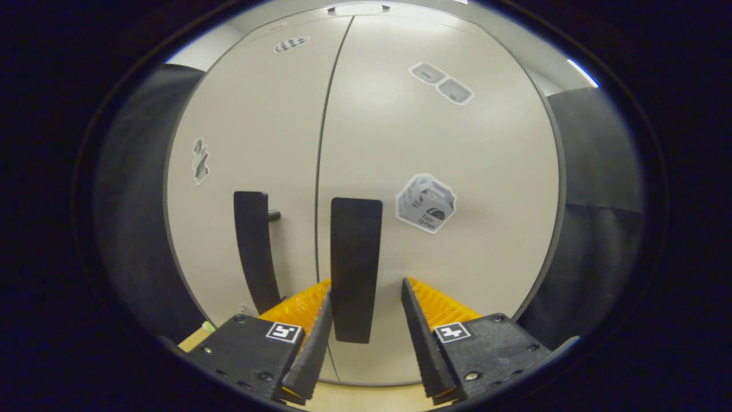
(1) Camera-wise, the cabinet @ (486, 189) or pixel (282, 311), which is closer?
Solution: Pixel (282, 311) is closer.
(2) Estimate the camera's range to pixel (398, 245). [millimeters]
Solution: Depth: 139 mm.
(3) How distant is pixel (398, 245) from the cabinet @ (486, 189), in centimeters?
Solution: It comes to 9.2 cm.
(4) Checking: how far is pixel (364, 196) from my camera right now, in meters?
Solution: It's about 0.134 m away.
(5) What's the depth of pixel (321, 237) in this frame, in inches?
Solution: Looks like 5.6 in.
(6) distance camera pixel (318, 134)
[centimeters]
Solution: 12.9 cm or so.
